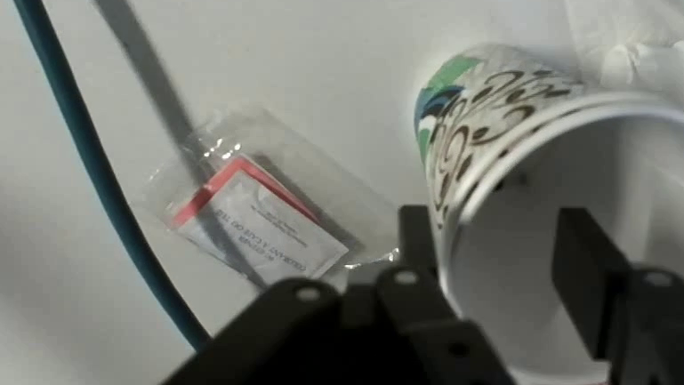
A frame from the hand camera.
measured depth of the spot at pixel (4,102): 263 millimetres.
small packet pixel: (263,216)
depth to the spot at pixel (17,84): 260 millimetres.
